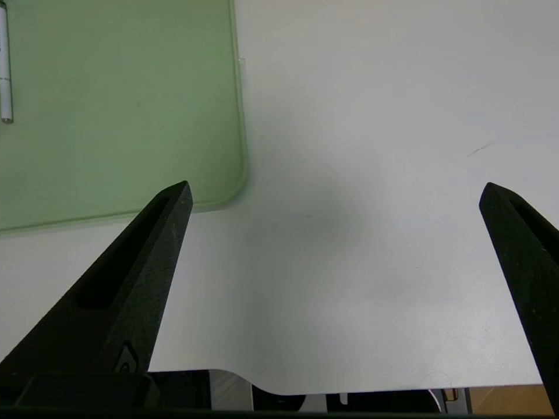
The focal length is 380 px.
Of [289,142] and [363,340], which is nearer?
[363,340]

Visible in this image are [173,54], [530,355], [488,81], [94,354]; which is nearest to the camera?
[94,354]

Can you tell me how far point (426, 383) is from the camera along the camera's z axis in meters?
0.295

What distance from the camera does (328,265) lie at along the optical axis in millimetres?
323

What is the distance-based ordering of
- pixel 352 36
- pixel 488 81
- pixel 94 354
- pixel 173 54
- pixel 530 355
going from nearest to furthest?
pixel 94 354 < pixel 530 355 < pixel 488 81 < pixel 352 36 < pixel 173 54

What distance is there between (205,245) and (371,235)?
15.0 cm

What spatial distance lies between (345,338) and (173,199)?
0.806 feet

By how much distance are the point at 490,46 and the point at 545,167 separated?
0.112m

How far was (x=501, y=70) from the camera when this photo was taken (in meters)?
0.306

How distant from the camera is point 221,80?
14.27 inches

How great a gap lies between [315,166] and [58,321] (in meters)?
0.278

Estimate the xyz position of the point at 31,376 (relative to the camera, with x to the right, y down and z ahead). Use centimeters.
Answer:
(-4.0, 2.7, 6.3)

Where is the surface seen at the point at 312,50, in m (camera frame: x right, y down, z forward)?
(0.031, -0.146, 0.346)

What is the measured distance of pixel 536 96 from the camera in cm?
29.7

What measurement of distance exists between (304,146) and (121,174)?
7.16 inches

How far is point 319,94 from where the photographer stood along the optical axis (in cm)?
34.0

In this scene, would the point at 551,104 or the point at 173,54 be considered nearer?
the point at 551,104

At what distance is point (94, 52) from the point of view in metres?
0.398

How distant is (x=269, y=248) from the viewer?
1.105 feet

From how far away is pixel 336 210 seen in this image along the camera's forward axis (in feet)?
1.070

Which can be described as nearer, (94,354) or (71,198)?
(94,354)

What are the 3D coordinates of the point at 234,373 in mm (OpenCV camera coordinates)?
(-39, 147, 339)

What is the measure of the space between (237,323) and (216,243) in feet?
0.242
